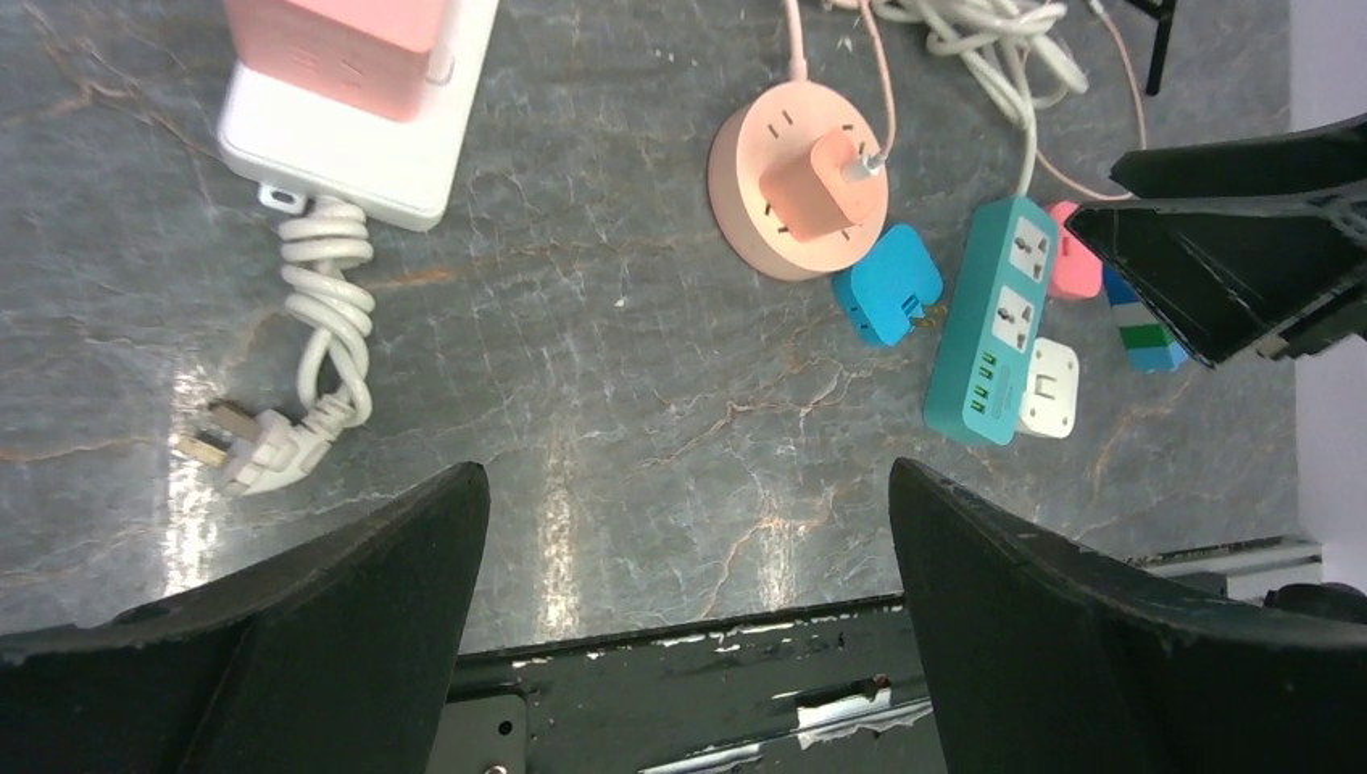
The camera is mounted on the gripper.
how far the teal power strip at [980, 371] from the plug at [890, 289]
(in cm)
The vector from the teal power strip at [980, 371] to the plug at [890, 289] has a length of 7.7 cm.

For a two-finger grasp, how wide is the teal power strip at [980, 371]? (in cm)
In reality, the teal power strip at [980, 371] is 5.7 cm wide.

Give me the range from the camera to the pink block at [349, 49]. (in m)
The pink block at [349, 49] appears at a camera distance of 0.218 m.

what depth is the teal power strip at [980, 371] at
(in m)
The camera is separated from the teal power strip at [980, 371] by 0.420 m.

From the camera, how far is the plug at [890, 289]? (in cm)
From the lens, the plug at [890, 289] is about 40.4 cm away.

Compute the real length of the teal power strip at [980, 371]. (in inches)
The span of the teal power strip at [980, 371] along its longest direction is 6.3 in.

